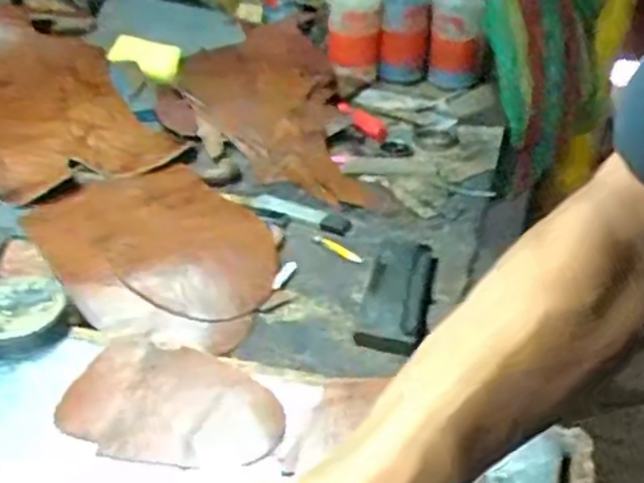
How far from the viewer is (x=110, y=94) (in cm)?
101.0

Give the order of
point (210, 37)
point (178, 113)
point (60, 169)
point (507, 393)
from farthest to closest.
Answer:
point (210, 37) > point (178, 113) > point (60, 169) > point (507, 393)

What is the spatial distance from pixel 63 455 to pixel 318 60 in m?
0.716

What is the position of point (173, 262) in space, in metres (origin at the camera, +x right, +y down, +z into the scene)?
(-0.135, 0.019, 0.685)

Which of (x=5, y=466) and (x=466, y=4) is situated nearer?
(x=5, y=466)

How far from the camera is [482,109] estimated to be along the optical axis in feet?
3.414

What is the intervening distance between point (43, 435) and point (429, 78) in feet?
2.601

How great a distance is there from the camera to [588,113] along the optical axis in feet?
3.867

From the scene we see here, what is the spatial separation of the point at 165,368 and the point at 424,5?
731 millimetres

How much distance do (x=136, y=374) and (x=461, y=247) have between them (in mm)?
349

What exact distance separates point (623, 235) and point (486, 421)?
0.105 metres

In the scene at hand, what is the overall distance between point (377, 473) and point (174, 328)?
0.358 metres

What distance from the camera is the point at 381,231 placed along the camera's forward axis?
0.766 metres

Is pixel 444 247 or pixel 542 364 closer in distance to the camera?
pixel 542 364

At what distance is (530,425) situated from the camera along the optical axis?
0.345m

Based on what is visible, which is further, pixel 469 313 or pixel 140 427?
pixel 140 427

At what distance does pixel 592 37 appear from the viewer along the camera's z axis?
1.119 metres

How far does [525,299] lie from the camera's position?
13.86 inches

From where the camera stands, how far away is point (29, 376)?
56.4cm

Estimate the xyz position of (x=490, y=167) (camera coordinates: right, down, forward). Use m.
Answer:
(0.203, -0.089, 0.906)

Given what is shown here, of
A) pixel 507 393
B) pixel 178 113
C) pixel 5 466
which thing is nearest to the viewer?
pixel 507 393

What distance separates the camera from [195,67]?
1.111m

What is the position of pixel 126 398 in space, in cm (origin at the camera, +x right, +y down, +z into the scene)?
(-13.9, 11.2, 53.9)
